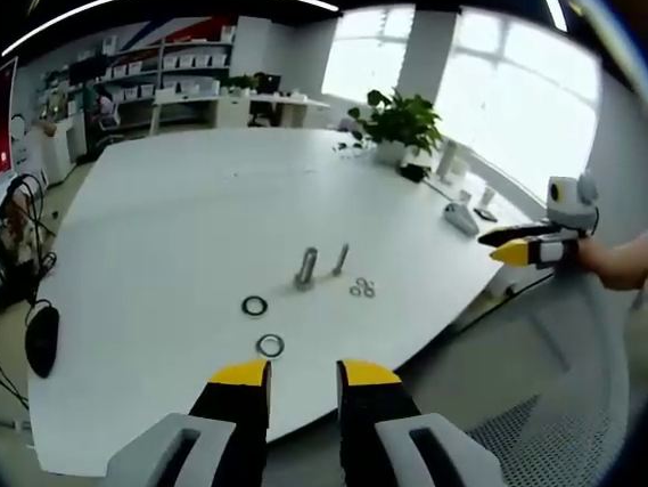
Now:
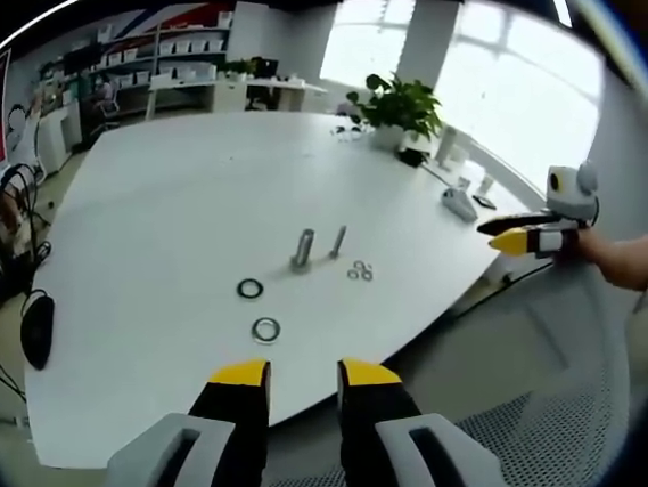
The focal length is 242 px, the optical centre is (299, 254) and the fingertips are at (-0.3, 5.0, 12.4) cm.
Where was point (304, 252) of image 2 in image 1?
[308, 270]
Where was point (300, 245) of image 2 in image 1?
[303, 263]
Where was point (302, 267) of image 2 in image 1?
[306, 284]
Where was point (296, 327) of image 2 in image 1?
[300, 343]
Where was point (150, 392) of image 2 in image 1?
[154, 404]
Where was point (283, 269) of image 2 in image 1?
[287, 286]
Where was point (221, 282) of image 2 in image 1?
[226, 298]
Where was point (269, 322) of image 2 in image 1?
[273, 339]
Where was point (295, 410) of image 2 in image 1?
[297, 424]
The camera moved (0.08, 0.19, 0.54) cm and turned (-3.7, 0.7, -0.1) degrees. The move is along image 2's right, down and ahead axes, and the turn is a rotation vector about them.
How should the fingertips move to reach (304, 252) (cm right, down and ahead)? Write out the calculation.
Match in image 1: (308, 270)
Lens distortion: small
Corrected for the turn = (308, 270) rotated by (3.7, -0.7, 0.1) degrees = (305, 254)
Parallax in y = 254 − 252 = 2 px, too small to triangulate
Estimated depth ≈ 33.1 cm
Right of the camera = (x − centre x) × depth ÷ focal length = (304 − 299) × 33.1 ÷ 242 = 0.7 cm
Down from the camera = (y − centre y) × depth ÷ focal length = (252 − 254) × 33.1 ÷ 242 = -0.3 cm
From the fingertips = (right, down, depth) − fingertips = (0.7, -0.3, 33.1) − (-0.3, 5.0, 12.4) = (1.0, -5.3, 20.7) cm
Would the fingertips close on that exact spot? no
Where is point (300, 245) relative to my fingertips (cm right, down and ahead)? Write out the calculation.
Match in image 1: (303, 263)
Lens distortion: small
Corrected for the turn = (303, 263) rotated by (3.7, -0.7, 0.1) degrees = (300, 247)
Parallax in y = 247 − 245 = 2 px, too small to triangulate
Estimated depth ≈ 32.8 cm
Right of the camera = (x − centre x) × depth ÷ focal length = (300 − 299) × 32.8 ÷ 242 = 0.1 cm
Down from the camera = (y − centre y) × depth ÷ focal length = (245 − 254) × 32.8 ÷ 242 = -1.2 cm
From the fingertips = (right, down, depth) − fingertips = (0.1, -1.2, 32.8) − (-0.3, 5.0, 12.4) = (0.4, -6.2, 20.4) cm
Would the fingertips close on that exact spot? no
